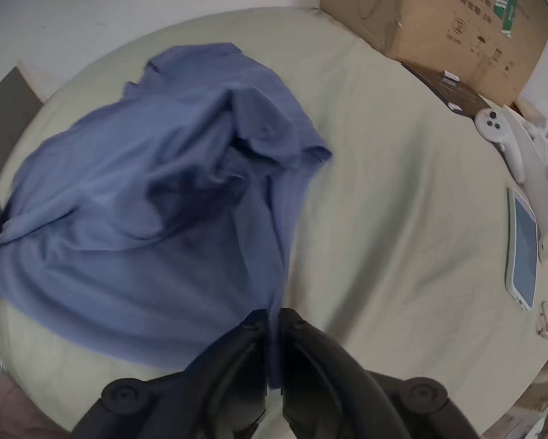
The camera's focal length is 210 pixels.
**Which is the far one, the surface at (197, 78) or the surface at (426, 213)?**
The surface at (197, 78).

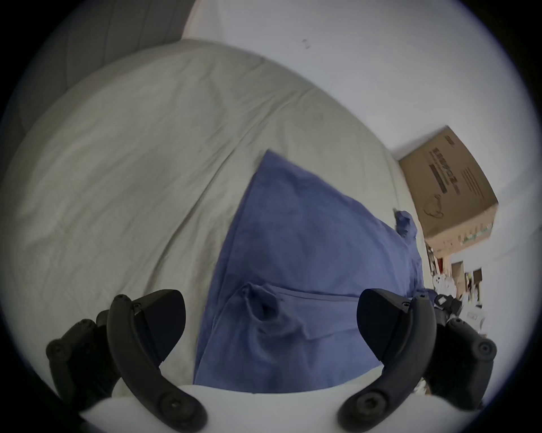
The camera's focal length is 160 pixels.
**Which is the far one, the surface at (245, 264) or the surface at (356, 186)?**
The surface at (356, 186).

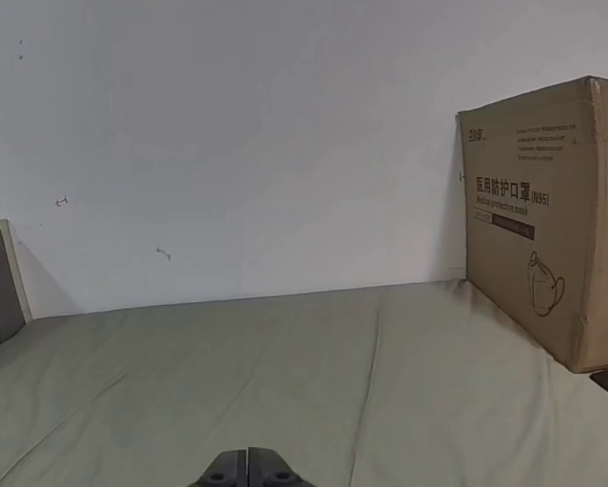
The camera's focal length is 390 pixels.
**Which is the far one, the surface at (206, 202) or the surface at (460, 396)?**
The surface at (206, 202).

